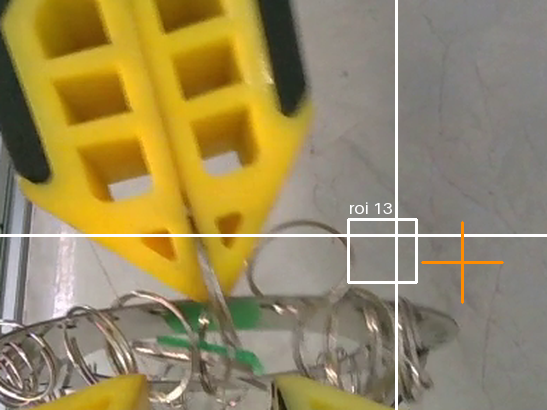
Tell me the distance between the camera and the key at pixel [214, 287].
Approximately 3.8 inches
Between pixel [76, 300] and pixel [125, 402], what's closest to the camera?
Pixel [125, 402]
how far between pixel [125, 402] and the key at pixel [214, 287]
Approximately 1.0 inches
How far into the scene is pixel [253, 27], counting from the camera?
Approximately 3.5 inches
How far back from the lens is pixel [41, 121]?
Approximately 3.3 inches
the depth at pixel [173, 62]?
Approximately 3.4 inches
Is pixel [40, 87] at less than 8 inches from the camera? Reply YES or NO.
YES
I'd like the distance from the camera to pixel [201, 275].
Approximately 3.8 inches
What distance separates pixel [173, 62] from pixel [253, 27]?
Approximately 0.5 inches
